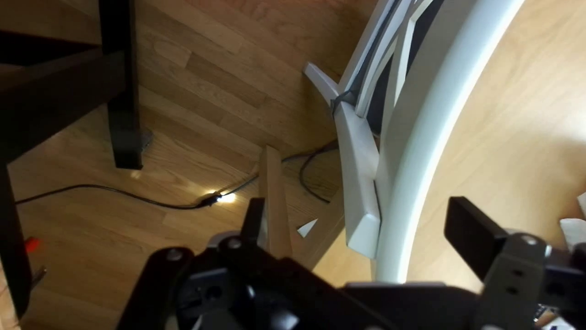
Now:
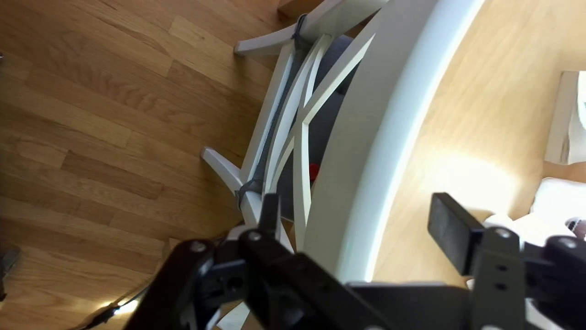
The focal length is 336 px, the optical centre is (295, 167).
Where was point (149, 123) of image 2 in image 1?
[259, 33]
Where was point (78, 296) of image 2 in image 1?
[191, 180]
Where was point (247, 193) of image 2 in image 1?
[342, 103]
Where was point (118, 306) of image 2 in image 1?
[220, 195]
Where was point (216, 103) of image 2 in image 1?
[325, 17]
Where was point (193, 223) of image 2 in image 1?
[288, 135]
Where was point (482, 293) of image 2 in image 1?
on the gripper
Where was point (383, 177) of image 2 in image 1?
[479, 39]
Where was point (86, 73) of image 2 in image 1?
out of view
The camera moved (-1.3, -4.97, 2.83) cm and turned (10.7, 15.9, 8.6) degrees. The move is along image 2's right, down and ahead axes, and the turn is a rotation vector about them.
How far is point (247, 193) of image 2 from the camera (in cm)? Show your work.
In image 1: (342, 103)
Lens distortion: small
With the camera's turn undone = (342, 103) rotated by (-10.7, -15.9, -8.6) degrees = (243, 167)
Shift in y = 167 - 193 = -26 px
Pixels from centre = 167 - 167 = 0 px
Depth = (focal length × move down - pixels from centre × move ahead) / shift = (336 × (-4.97) - 0 × 2.83) / (-26) = (-1669.92 - 0) / (-26) = -1669.92 / (-26) = 64.2 cm
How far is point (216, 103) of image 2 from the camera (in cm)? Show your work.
In image 1: (325, 17)
Lens distortion: small
With the camera's turn undone = (325, 17) rotated by (-10.7, -15.9, -8.6) degrees = (215, 89)
Shift in y = 89 - 103 = -14 px
Pixels from centre = 89 - 167 = -78 px
Depth = (focal length × move down - pixels from centre × move ahead) / shift = (336 × (-4.97) - (-78) × 2.83) / (-14) = (-1669.92 - (-220.74)) / (-14) = -1449.18 / (-14) = 103.5 cm
